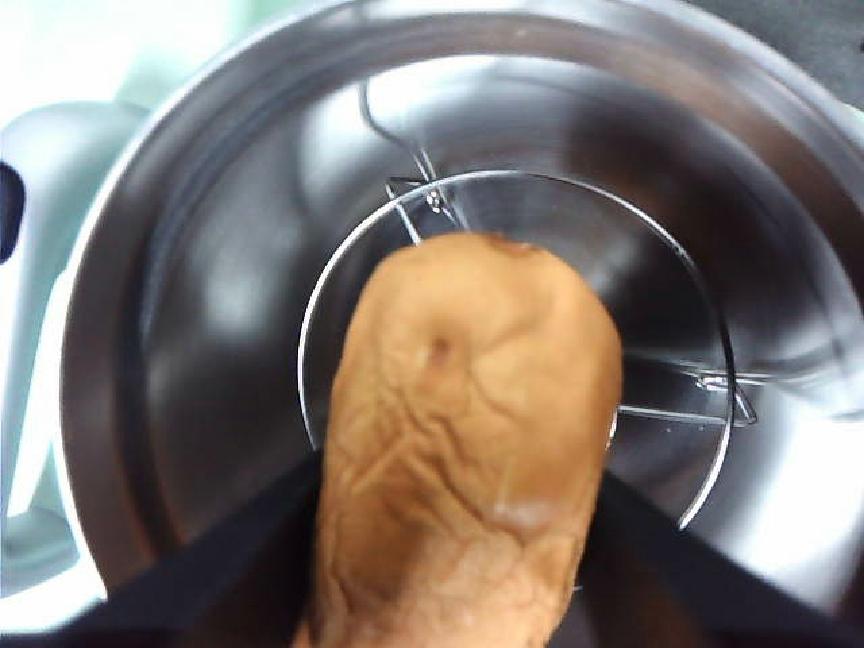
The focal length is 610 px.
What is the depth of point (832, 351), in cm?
15.7
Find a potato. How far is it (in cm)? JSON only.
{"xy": [466, 444], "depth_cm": 8.0}
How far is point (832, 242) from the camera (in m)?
0.143
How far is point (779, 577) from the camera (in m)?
0.154
